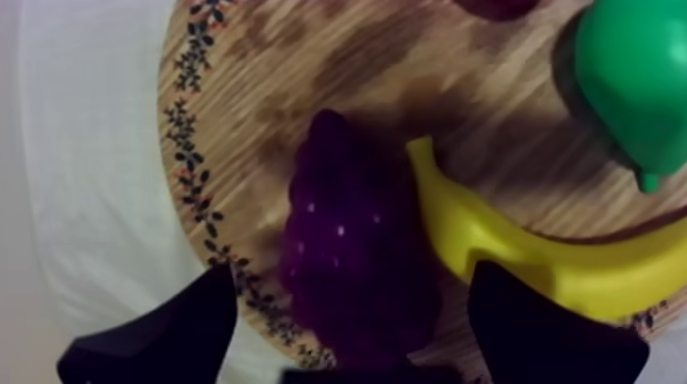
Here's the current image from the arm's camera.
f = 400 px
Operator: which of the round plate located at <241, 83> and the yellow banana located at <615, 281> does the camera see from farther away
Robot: The round plate.
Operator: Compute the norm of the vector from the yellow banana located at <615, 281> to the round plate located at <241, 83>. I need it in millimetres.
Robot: 202 mm.
